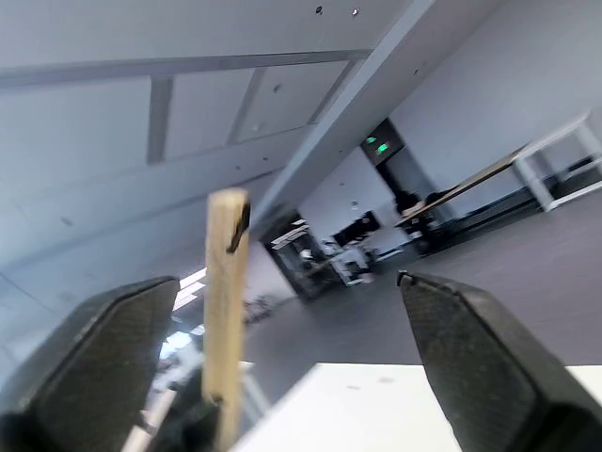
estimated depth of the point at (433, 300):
7.7 centimeters.
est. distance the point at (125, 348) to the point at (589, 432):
8.9 centimeters.
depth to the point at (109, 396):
6.1 centimeters.
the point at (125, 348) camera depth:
6.7 centimeters.
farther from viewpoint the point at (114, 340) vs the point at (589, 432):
The point at (114, 340).
